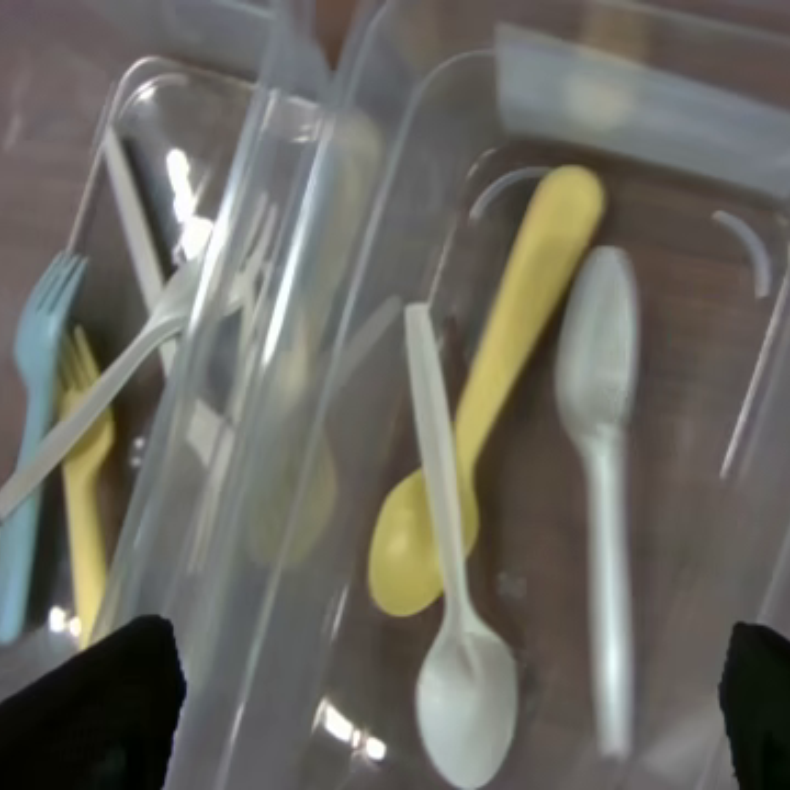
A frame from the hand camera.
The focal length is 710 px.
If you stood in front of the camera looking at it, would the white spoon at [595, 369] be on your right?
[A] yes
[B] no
[B] no
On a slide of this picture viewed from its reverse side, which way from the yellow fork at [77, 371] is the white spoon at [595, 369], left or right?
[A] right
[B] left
[B] left
